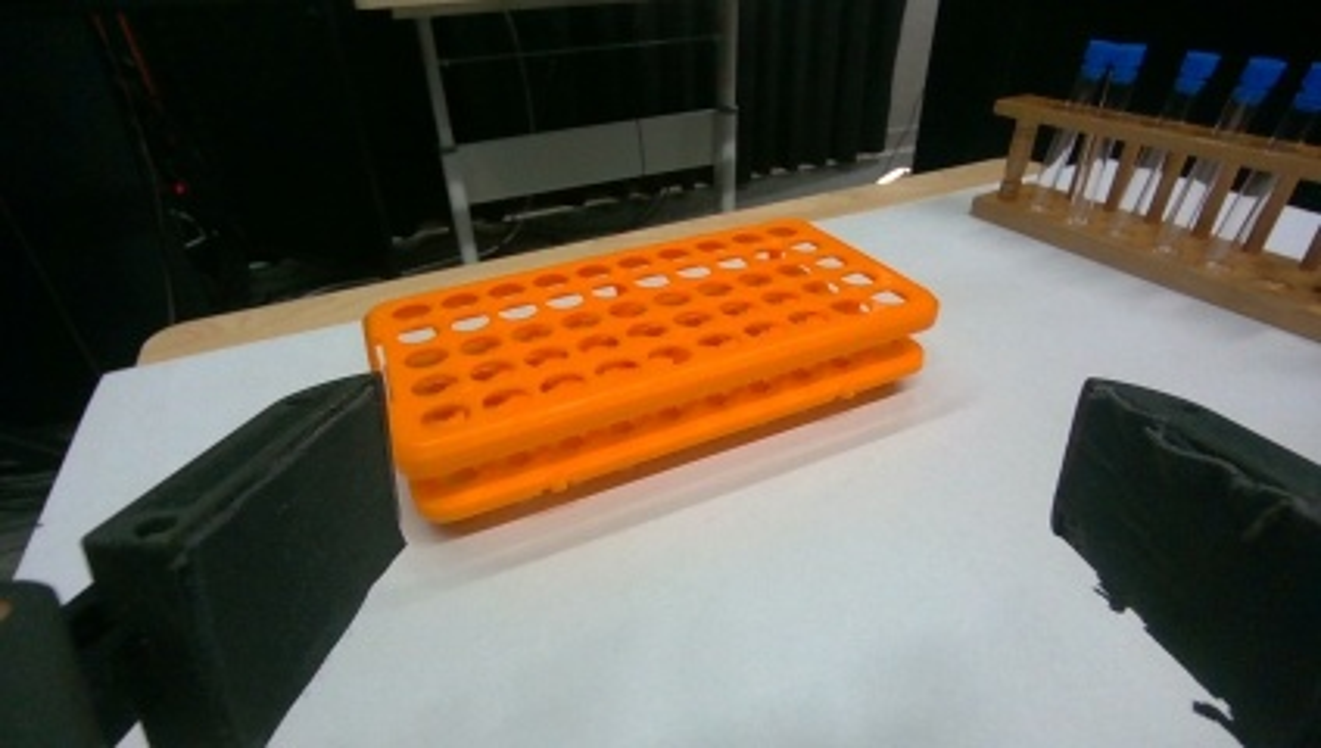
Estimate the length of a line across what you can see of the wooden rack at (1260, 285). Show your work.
Actual size ≈ 8.9 cm
Edge pixels: (1145, 276), (1172, 126)
Size in pixels = √((1172 - 1145)² + (276 - 126)²) = 152 px
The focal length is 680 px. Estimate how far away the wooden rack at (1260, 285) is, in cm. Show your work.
Distance from the camera = focal length × actual size / size in pixels = 680 × 8.9 / 152 = 39.8 cm
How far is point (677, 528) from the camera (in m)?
0.262
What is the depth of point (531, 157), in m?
1.729
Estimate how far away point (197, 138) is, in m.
1.725
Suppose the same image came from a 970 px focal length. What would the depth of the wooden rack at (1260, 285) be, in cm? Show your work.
Distance from the camera = focal length × actual size / size in pixels = 970 × 8.9 / 152 = 56.8 cm
